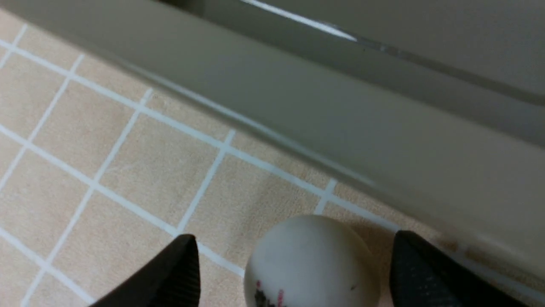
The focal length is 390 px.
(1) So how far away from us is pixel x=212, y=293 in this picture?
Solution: Depth: 14.3 cm.
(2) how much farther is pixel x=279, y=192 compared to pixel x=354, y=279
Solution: Depth difference is 4.7 cm.
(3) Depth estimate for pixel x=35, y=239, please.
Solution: Somewhere near 17.0 cm.
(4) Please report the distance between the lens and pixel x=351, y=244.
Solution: It's roughly 10.7 cm from the lens.
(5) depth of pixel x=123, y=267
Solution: It's 15.5 cm away.
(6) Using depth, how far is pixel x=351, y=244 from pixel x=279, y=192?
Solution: About 4.7 cm, straight-line.
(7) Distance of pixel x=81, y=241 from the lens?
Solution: Approximately 16.4 cm.
